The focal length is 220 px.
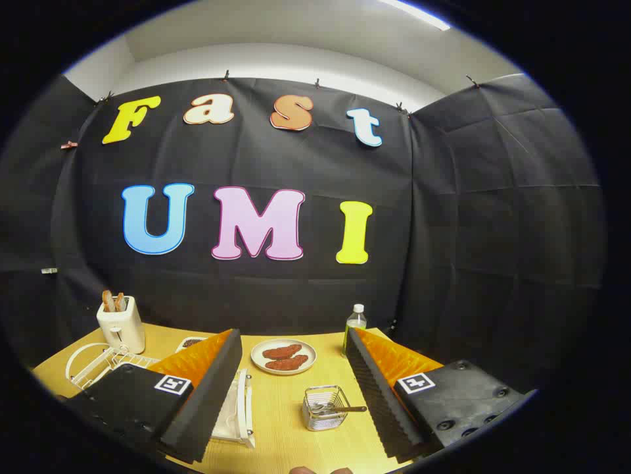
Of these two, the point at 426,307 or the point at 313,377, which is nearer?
the point at 313,377

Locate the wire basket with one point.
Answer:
(325, 408)

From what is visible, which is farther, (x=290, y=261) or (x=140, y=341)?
(x=290, y=261)

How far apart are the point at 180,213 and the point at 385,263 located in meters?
0.881

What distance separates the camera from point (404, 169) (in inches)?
39.18

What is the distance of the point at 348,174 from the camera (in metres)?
0.879

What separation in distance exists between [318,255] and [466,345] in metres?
0.815

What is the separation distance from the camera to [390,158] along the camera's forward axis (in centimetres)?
96.6

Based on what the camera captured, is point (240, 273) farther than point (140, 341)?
Yes

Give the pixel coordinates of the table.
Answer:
[279, 434]

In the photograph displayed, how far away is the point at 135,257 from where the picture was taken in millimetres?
585

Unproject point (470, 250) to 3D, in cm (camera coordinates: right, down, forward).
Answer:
(66.4, 5.6, 74.3)

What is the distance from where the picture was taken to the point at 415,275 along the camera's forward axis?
0.975m

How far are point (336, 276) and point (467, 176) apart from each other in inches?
31.28

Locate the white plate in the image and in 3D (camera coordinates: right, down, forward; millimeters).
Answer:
(283, 358), at (-86, 403, 526)

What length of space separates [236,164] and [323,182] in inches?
13.51

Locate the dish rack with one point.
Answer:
(102,365)

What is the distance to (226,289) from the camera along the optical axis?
0.698m

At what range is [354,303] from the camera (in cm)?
88.4

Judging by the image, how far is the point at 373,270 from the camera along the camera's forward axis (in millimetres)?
922

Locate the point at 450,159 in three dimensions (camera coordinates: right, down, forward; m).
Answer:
(0.663, -0.434, 0.831)
